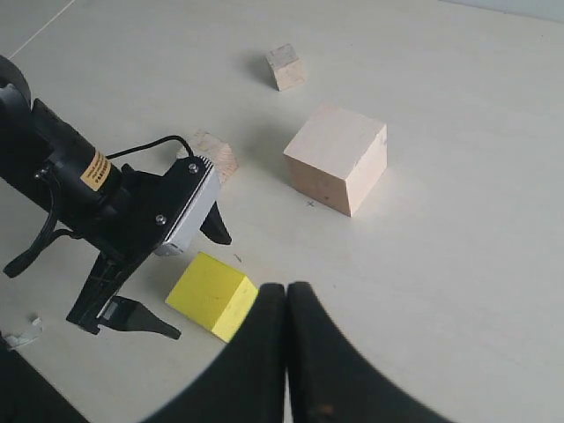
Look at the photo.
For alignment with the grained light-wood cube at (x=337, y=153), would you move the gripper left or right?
Right

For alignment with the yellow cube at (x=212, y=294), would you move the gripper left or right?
Left

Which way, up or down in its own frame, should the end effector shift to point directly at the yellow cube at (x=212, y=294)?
Down

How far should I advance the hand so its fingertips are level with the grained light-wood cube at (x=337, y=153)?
0.332 m

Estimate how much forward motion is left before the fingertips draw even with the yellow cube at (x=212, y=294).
0.256 m

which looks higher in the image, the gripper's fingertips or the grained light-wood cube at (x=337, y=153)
The grained light-wood cube at (x=337, y=153)

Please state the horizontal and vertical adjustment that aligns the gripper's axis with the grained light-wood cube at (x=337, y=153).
Right by 0.062 m; down by 0.043 m

